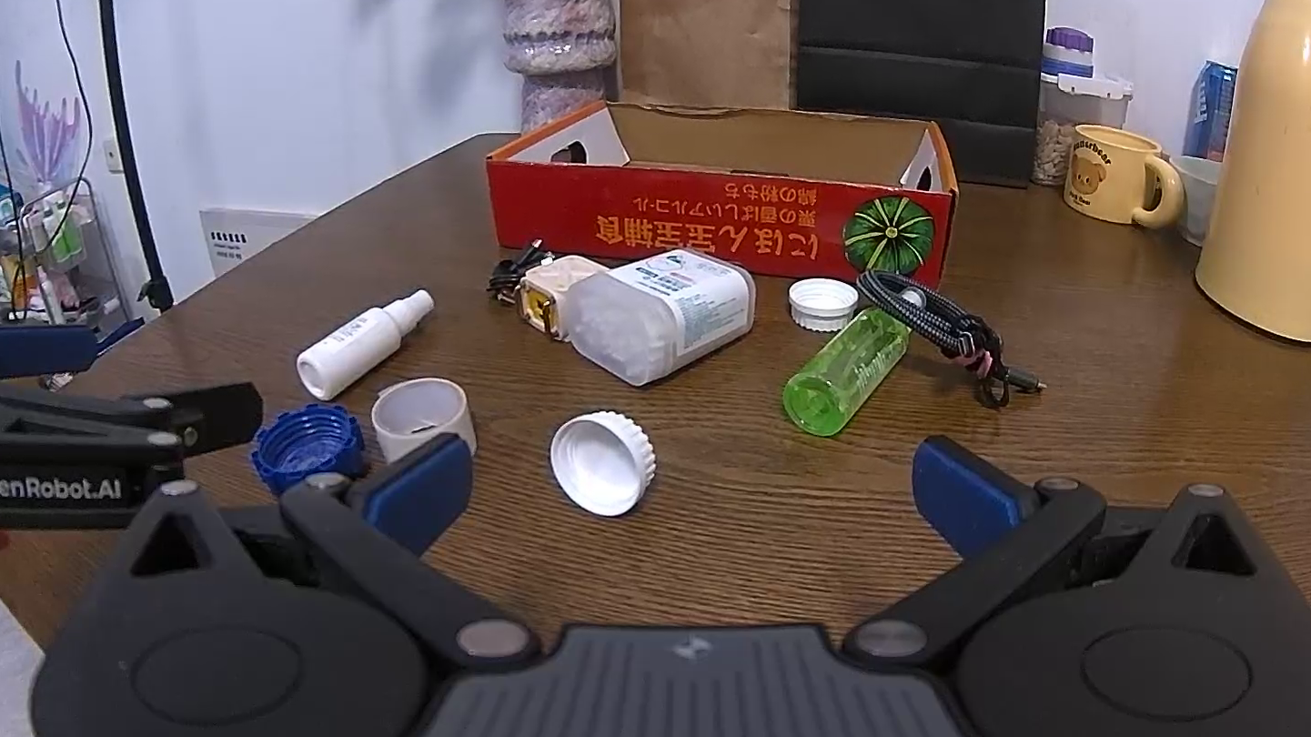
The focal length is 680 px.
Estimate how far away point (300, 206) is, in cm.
107.5
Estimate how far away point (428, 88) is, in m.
0.917
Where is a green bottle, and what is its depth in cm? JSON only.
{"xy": [846, 371], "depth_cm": 30.1}
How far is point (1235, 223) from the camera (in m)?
0.383
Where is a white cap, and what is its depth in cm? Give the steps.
Location: (601, 463)
Opposite edges: (565, 423), (640, 498)
Size in the image = √((640 − 565)² + (498 − 423)²) = 106 px
Actual size ≈ 4.2 cm
Depth = focal length × actual size / size in the image = 680 × 4.2 / 106 = 26.9 cm
